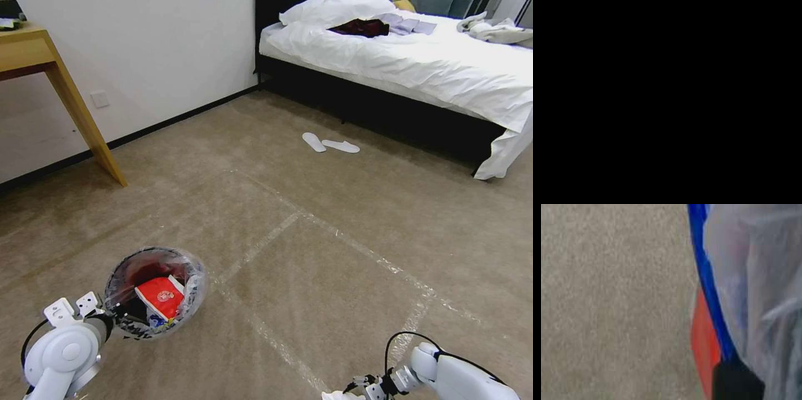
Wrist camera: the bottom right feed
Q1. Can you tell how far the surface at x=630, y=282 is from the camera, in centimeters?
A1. 44.8 centimeters.

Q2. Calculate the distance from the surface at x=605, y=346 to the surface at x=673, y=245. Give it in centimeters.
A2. 13.8 centimeters.

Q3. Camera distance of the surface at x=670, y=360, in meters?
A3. 0.427 meters.

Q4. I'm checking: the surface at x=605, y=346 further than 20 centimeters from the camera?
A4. Yes.

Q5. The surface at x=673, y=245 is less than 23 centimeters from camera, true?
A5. No.

